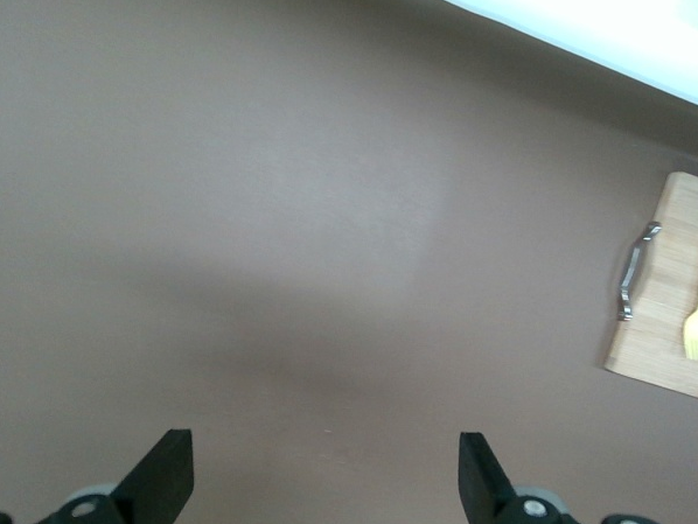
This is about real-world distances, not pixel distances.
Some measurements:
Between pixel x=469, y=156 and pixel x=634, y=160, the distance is 19.3 centimetres.
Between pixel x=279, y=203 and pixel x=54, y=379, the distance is 29.5 centimetres.
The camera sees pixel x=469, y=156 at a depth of 48.9 centimetres.
